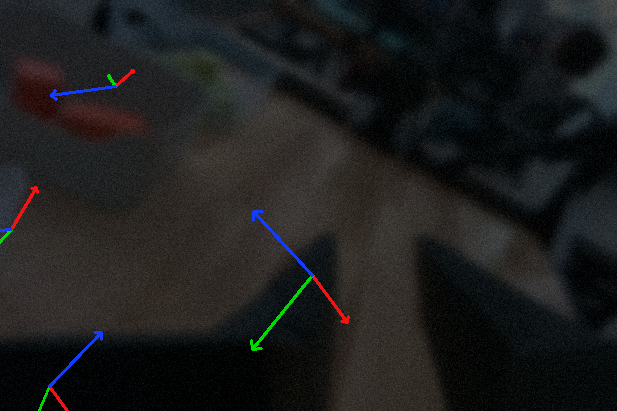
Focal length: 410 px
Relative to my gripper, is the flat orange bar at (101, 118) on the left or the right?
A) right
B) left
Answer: B)
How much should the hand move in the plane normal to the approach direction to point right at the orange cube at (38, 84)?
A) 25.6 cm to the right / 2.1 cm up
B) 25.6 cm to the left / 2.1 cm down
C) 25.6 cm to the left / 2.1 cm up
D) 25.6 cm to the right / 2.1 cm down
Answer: C)
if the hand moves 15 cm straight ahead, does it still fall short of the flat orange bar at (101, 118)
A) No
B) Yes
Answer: B)
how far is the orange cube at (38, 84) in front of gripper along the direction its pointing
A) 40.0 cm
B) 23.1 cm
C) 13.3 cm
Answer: B)
